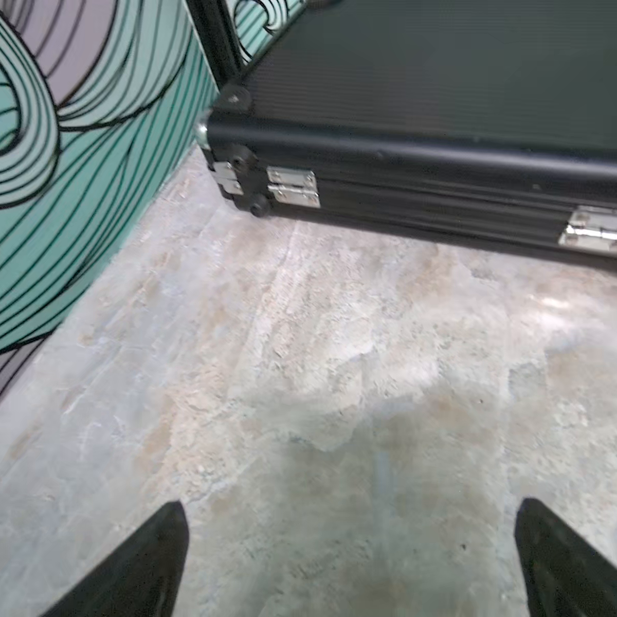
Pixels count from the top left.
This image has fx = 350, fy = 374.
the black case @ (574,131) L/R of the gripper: Right.
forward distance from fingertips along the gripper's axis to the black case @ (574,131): 12.2 centimeters.
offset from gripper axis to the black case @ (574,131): Right: 10.8 centimeters, up: 8.7 centimeters.
